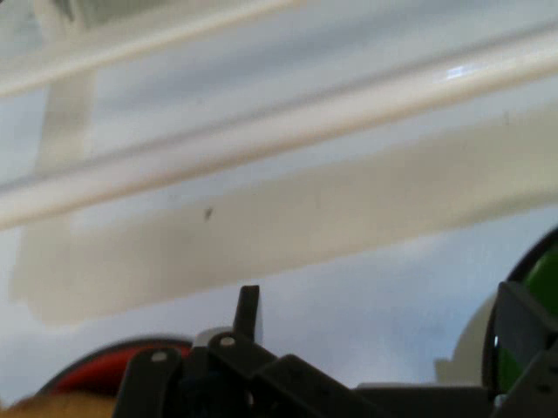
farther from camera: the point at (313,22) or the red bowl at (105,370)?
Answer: I think the point at (313,22).
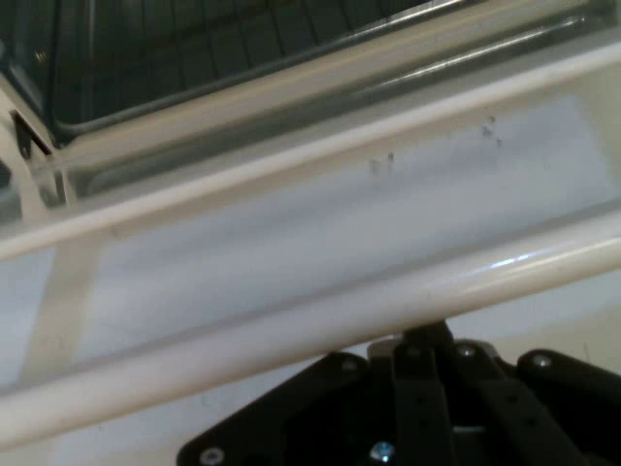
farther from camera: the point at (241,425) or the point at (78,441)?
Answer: I think the point at (78,441).
